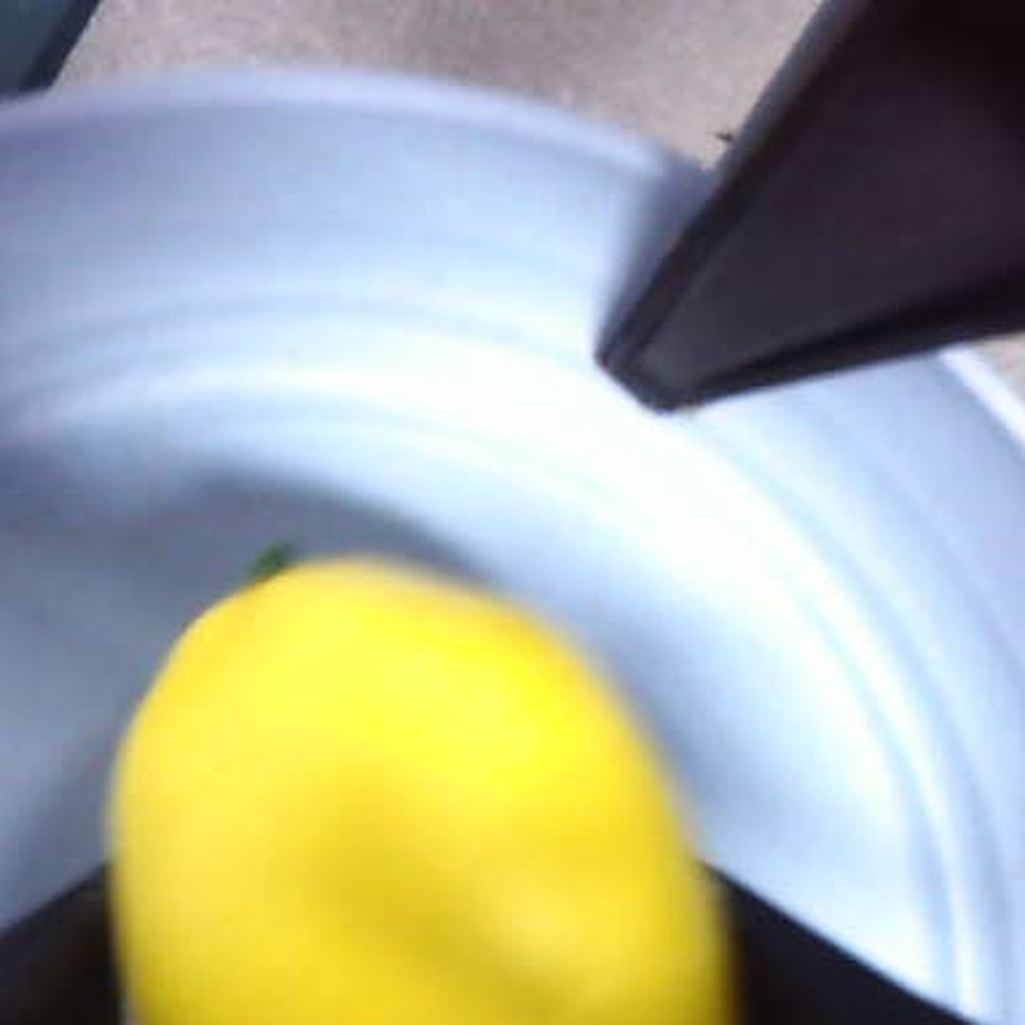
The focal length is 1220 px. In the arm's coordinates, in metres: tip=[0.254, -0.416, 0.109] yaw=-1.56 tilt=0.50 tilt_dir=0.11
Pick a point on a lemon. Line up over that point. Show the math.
Lemon: at (427, 967)
Going straight down, the gripper lands at: (403, 891)
Offset right in the image ≈ 0.004 m
Offset up in the image ≈ -0.004 m
Image right, in the arm's axes = (cos(yaw), sin(yaw)) = (cos(-1.56), sin(-1.56)) = (0.011, -1.000)
Image up, in the arm's axes = (-sin(yaw), cos(yaw)) = (1.000, 0.011)
Move = offset right × image right + offset up × image up = 0.004 × (0.011, -1.000) + (-0.004) × (1.000, 0.011) = (-0.004, -0.004) m
Goal = tip + move = (0.254, -0.416) + (-0.004, -0.004) = (0.250, -0.420) m
Length of the move = √((-0.004)² + (-0.004)²) = 0.006 m
Lined up to begin with (within 0.02 m)? 0.006 < 0.02, so yes
